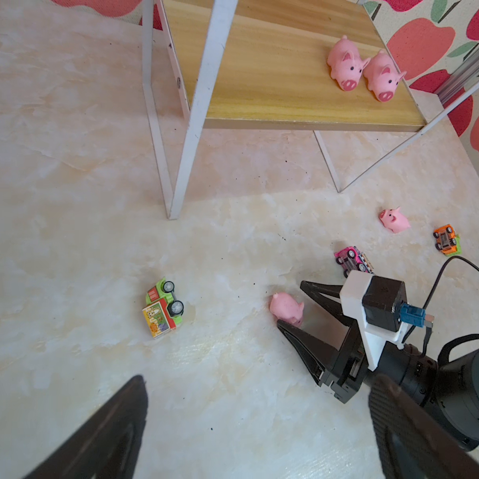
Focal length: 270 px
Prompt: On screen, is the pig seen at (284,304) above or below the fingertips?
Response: above

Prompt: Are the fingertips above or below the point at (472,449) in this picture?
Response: above

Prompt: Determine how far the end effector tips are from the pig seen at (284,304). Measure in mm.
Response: 239 mm

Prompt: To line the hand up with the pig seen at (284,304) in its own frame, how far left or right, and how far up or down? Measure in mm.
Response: 29 mm to the right, then 133 mm down

